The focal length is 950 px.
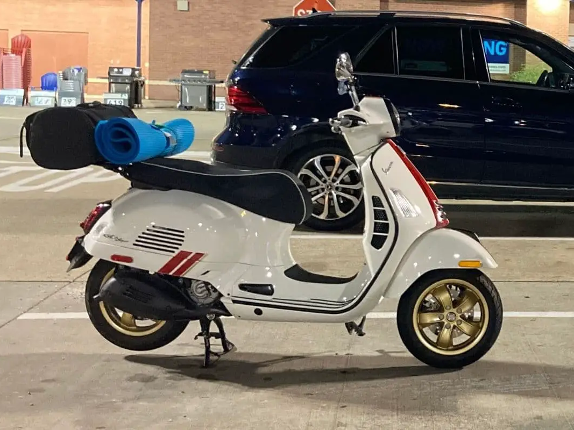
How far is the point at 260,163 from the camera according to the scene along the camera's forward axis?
7.95 m

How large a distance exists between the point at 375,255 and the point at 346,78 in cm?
87

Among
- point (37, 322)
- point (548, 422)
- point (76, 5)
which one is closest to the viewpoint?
point (548, 422)

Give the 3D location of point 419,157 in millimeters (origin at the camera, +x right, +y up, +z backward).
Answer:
(1082, 473, -7809)

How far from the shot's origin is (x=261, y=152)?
7940mm

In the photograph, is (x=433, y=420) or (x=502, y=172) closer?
(x=433, y=420)

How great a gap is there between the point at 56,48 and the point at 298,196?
29.5 m

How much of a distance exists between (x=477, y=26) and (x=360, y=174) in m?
3.84

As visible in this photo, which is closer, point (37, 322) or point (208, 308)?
point (208, 308)

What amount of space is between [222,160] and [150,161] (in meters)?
3.50

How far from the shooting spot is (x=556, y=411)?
4.13 m

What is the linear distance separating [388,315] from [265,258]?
54.0 inches

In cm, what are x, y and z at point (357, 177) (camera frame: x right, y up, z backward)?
(59, 32, -805)

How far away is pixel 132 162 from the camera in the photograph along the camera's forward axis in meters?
4.46

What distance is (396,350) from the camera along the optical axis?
498cm

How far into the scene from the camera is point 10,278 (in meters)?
6.52

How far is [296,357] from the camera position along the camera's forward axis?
4.86 m

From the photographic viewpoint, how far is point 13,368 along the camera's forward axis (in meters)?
4.64

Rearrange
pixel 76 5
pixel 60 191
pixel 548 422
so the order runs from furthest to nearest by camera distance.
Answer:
pixel 76 5, pixel 60 191, pixel 548 422

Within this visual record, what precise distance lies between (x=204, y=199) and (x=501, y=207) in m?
6.13

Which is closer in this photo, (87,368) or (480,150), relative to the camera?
(87,368)

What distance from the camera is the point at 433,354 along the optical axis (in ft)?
15.1

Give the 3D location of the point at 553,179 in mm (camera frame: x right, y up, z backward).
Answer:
(2197, 295, -7888)
